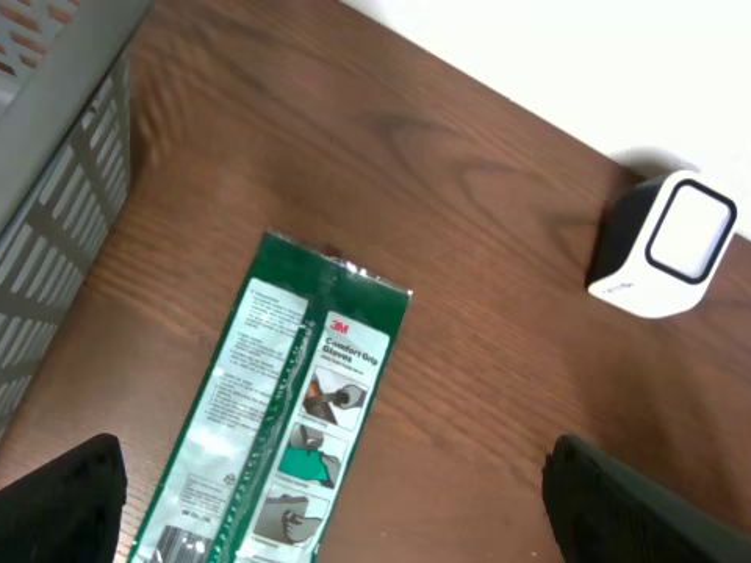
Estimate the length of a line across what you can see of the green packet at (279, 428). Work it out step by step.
Real span ≈ 13.6 cm
Opposite edges: (197, 394), (352, 458)
Apparent span = √((352 - 197)² + (458 - 394)²) = 168 px
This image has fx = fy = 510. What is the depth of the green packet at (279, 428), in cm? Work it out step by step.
Distance = focal length · real span / apparent span = 510 · 13.6 / 168 = 41.3 cm
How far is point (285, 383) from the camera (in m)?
0.412
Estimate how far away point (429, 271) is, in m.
0.475
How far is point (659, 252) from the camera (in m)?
0.460
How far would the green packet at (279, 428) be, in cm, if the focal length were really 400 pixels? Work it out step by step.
Distance = focal length · real span / apparent span = 400 · 13.6 / 168 = 32.4 cm
